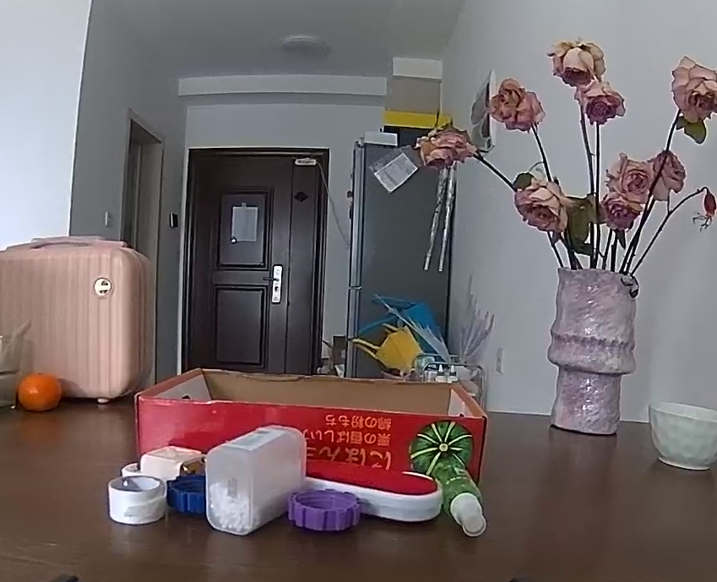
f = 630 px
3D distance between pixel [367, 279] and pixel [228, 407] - 295 cm
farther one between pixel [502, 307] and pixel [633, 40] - Pixel [502, 307]
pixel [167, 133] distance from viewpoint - 472 cm
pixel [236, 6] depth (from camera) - 356 cm
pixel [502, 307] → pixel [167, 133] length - 340 cm
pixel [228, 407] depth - 55 cm
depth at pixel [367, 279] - 350 cm
